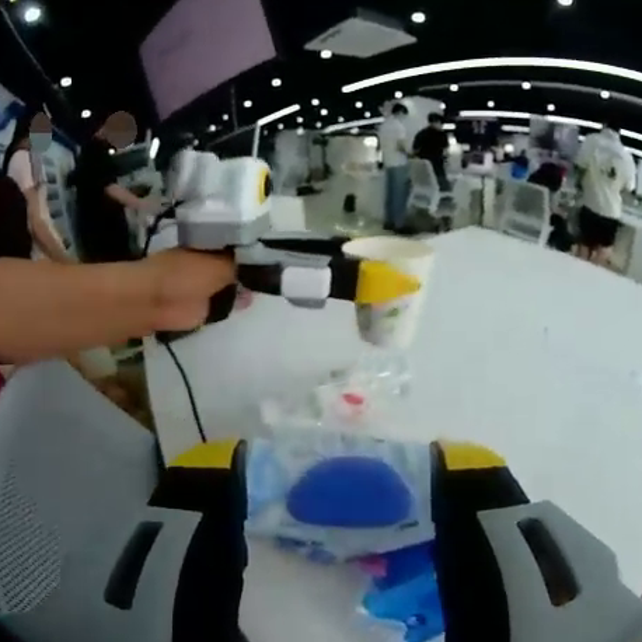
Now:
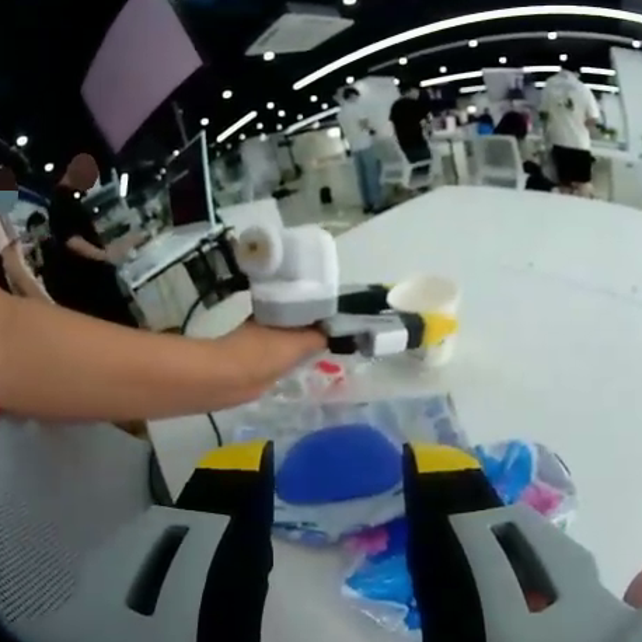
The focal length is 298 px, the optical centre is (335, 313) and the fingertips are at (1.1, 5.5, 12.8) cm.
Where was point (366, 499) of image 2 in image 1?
[373, 528]
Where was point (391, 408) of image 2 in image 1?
[406, 451]
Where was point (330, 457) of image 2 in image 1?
[344, 485]
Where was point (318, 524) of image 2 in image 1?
[326, 545]
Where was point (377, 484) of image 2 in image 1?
[385, 516]
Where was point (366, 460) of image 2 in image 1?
[377, 493]
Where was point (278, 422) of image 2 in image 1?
[296, 441]
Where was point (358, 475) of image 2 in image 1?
[367, 506]
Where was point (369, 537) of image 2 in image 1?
[374, 563]
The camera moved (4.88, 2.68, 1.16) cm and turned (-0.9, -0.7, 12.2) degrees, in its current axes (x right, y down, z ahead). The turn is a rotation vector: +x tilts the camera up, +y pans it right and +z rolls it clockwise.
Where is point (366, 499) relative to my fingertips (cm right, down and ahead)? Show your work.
In image 1: (373, 528)
Lens distortion: too large to triangulate
Depth ≈ 19.3 cm
Right of the camera ≈ 2.4 cm
Down from the camera ≈ 14.1 cm
Offset = (right, down, depth) - fingertips = (2.4, 14.1, 19.3) - (1.1, 5.5, 12.8) = (1.3, 8.6, 6.5) cm
Between the fingers? no
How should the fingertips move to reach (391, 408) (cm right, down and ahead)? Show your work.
In image 1: (406, 451)
Lens distortion: too large to triangulate
Depth ≈ 25.9 cm
Right of the camera ≈ 5.2 cm
Down from the camera ≈ 8.7 cm
Offset = (right, down, depth) - fingertips = (5.2, 8.7, 25.9) - (1.1, 5.5, 12.8) = (4.1, 3.2, 13.1) cm
Between the fingers? no
